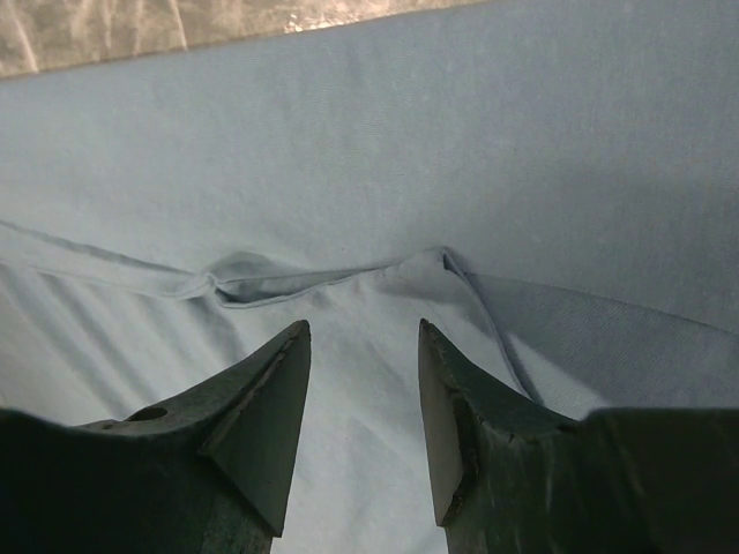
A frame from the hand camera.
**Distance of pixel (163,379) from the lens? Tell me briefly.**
The scene depth at pixel (163,379) is 11.7 in.

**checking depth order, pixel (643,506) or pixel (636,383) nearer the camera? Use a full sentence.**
Between pixel (643,506) and pixel (636,383), the one closer to the camera is pixel (643,506).

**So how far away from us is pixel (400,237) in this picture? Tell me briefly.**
Pixel (400,237) sits 6.7 in from the camera.

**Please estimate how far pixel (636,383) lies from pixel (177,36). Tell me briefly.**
Pixel (636,383) and pixel (177,36) sit about 8.4 in from each other.

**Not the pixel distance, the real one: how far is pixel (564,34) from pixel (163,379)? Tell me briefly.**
The 3D distance between pixel (564,34) and pixel (163,379) comes to 11.5 in.

